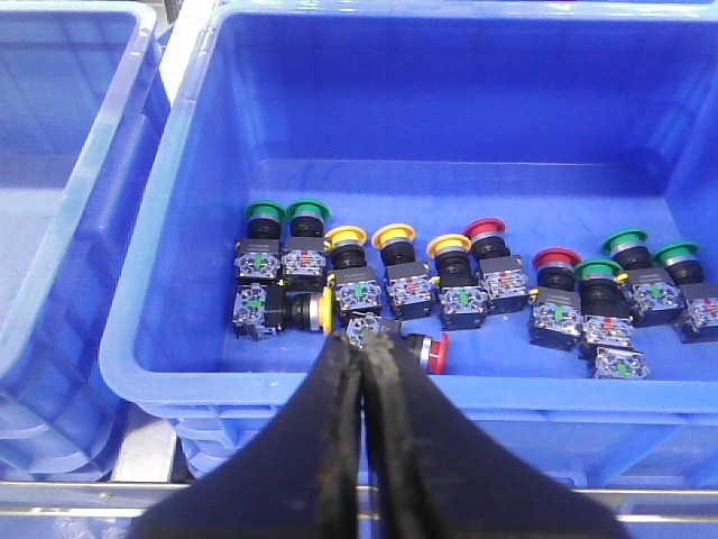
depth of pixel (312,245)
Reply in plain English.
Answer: 45.7 cm or so.
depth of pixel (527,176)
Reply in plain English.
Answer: 54.9 cm or so.
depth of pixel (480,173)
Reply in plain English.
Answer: 55.1 cm or so.
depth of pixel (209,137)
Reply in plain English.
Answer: 39.1 cm or so.
